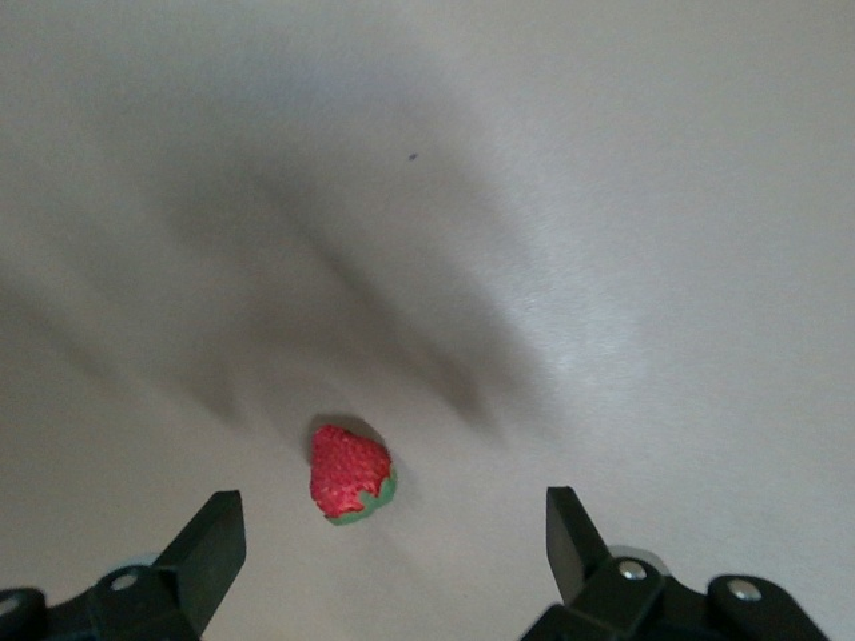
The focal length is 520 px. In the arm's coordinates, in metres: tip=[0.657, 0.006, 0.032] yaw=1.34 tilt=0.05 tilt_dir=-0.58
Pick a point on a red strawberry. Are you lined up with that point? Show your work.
Red strawberry: at (354, 480)
Spot straight below the gripper: (402, 473)
Error right in the image ≈ -0.014 m
Error up in the image ≈ 0.005 m
Image right, in the arm's axes = (cos(yaw), sin(yaw)) = (cos(1.34), sin(1.34)) = (0.229, 0.973)
Image up, in the arm's axes = (-sin(yaw), cos(yaw)) = (-0.973, 0.229)
Move = error right * image right + error up * image up = -0.014 * (0.229, 0.973) + 0.005 * (-0.973, 0.229) = (-0.008, -0.012) m
Goal = tip + move = (0.657, 0.006) + (-0.008, -0.012) = (0.649, -0.006) m
Length of the move = sqrt((-0.008)^2 + (-0.012)^2) = 0.014 m
Lined up (within 0.02 m)? 0.014 < 0.02, so yes
